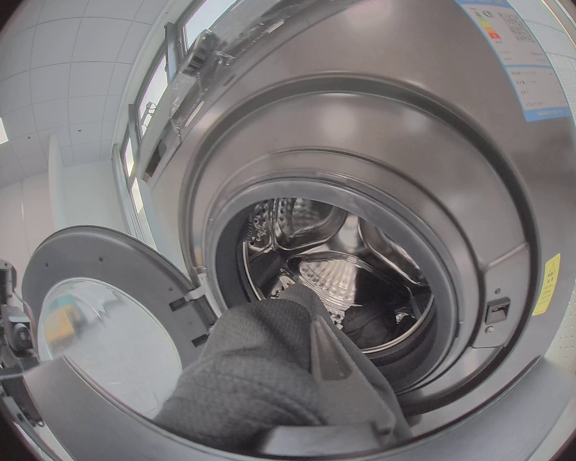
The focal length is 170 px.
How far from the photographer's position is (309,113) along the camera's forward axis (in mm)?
113

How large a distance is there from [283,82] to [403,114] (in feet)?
0.29

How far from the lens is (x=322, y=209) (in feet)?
1.45

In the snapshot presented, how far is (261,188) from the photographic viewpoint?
15.2 cm

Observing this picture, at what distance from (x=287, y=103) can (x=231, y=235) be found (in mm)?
176

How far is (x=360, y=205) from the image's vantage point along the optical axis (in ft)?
0.37

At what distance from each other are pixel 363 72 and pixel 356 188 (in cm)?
7.8

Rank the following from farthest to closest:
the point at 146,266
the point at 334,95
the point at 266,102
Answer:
the point at 146,266 > the point at 266,102 > the point at 334,95

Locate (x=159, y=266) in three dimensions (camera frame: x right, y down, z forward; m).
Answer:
(-0.214, 0.061, 0.249)

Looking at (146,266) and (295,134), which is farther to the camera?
(146,266)

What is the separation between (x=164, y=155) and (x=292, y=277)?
486 mm

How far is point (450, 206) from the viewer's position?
85mm

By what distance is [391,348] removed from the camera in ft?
0.69

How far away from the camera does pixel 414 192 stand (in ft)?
0.31

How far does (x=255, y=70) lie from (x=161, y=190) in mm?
260

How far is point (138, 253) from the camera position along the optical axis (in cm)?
23.1

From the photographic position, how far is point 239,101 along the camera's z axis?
0.13 metres

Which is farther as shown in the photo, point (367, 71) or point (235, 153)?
point (235, 153)

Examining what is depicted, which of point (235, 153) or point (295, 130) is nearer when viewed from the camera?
point (295, 130)

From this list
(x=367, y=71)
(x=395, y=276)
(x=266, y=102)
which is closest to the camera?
(x=367, y=71)

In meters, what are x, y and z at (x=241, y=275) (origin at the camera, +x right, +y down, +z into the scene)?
(-0.086, 0.083, 0.310)

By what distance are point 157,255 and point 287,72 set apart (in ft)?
1.05

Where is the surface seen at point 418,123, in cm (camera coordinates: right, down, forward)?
(8.1, -6.6, 7.8)
